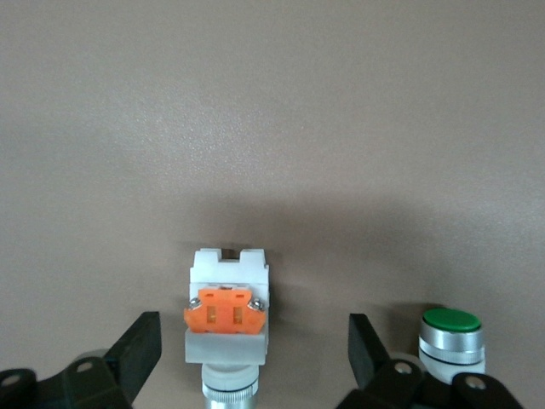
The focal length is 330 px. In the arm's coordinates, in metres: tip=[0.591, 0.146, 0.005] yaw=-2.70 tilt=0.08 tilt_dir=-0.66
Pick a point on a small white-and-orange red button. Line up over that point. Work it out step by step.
Small white-and-orange red button: pixel (226, 312)
Going straight down, the gripper lands at: (254, 332)
Error right in the image ≈ -0.012 m
Error up in the image ≈ 0.014 m
Image right, in the arm's axes = (cos(yaw), sin(yaw)) = (cos(-2.70), sin(-2.70)) = (-0.904, -0.427)
Image up, in the arm's axes = (-sin(yaw), cos(yaw)) = (0.427, -0.904)
Move = error right × image right + error up × image up = -0.012 × (-0.904, -0.427) + 0.014 × (0.427, -0.904) = (0.017, -0.008) m
Goal = tip + move = (0.591, 0.146) + (0.017, -0.008) = (0.608, 0.138) m
Length of the move = √(0.017² + (-0.008)²) = 0.019 m
Lined up before the move (within 0.02 m)? 0.019 < 0.02, so yes
